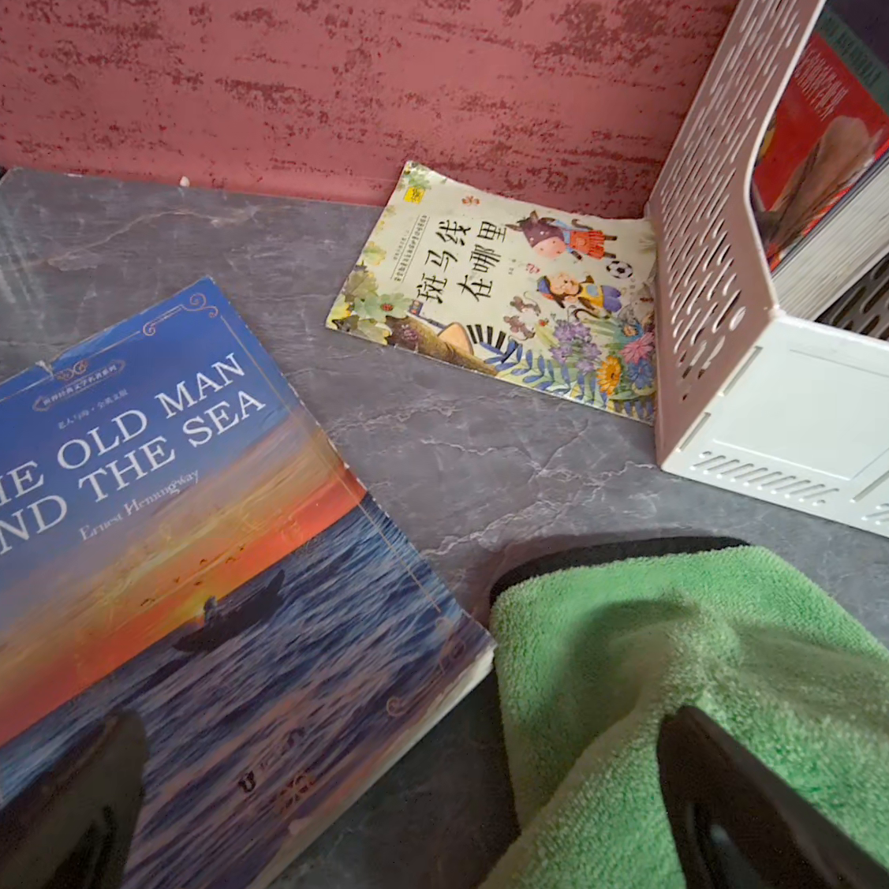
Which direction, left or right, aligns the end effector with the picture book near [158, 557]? Left for the picture book near [158, 557].
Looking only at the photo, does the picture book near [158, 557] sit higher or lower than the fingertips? In the photo, the picture book near [158, 557] appears higher than the fingertips.
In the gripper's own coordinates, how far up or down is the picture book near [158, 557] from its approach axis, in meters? You'd move 0.037 meters down.
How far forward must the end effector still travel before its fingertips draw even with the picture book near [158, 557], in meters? 0.091 meters ahead.
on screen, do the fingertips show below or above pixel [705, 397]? In the image, the fingertips are below pixel [705, 397].
